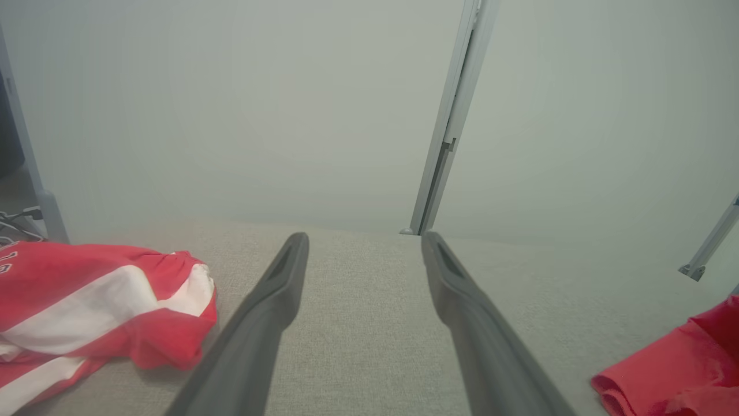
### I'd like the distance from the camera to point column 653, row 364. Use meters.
It's about 0.255 meters away.

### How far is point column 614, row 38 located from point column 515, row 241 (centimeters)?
I get 56.6 centimeters.

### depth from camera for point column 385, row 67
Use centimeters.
About 63.5 centimeters from the camera.

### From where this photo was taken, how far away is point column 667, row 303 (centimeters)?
It's about 39.8 centimeters away.

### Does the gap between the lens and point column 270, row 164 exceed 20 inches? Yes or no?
Yes

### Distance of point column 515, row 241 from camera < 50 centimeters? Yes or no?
No

